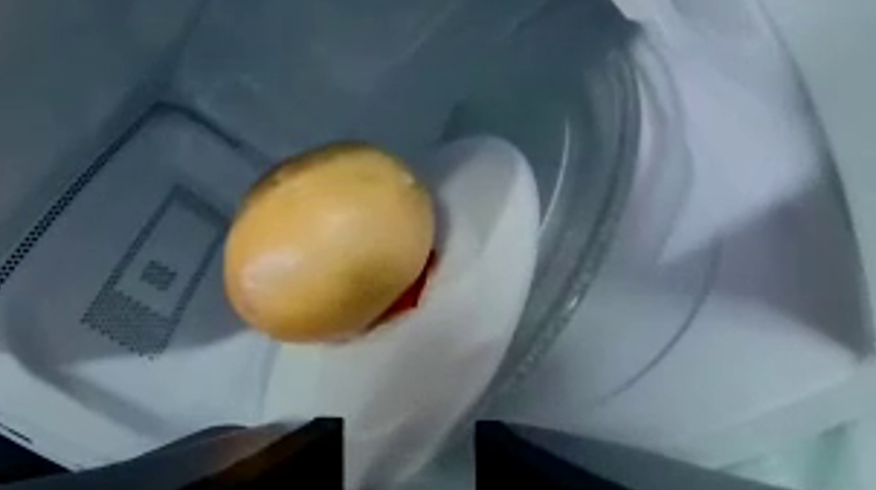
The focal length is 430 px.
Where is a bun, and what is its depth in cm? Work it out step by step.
Pixel: (332, 236)
Endpoints: (227, 243), (436, 243)
Span in the image = 436 - 227 = 209 px
True span ≈ 7.2 cm
Depth = focal length * true span / span in the image = 430 * 7.2 / 209 = 14.8 cm
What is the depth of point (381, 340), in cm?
14.6
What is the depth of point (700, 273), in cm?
8.7
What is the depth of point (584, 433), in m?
0.088
